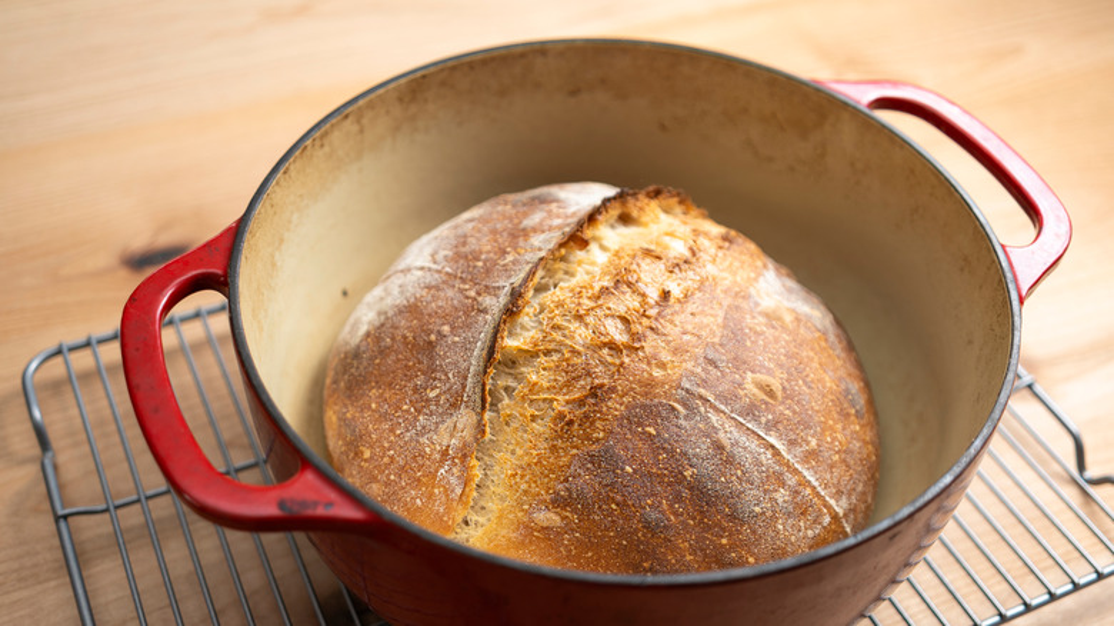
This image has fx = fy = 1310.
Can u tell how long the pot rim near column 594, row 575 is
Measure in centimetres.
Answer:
23.6 centimetres or so.
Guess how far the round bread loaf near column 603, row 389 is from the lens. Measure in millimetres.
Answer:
The camera is 454 millimetres from the round bread loaf near column 603, row 389.
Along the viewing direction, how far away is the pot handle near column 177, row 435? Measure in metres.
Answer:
Depth: 0.399 metres.
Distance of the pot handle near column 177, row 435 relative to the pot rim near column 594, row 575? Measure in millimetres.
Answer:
About 135 millimetres, straight-line.
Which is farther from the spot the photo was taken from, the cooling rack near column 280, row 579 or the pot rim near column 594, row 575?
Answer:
It's the cooling rack.
